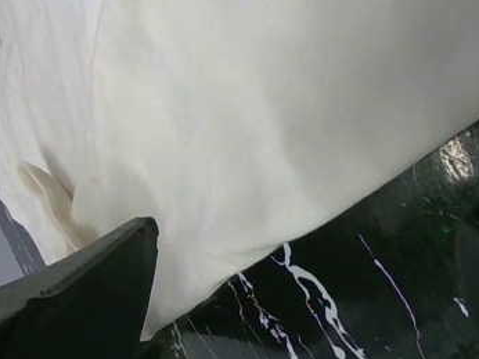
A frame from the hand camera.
The distance from the fingertips to the white cloth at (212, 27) is 0.090 m.
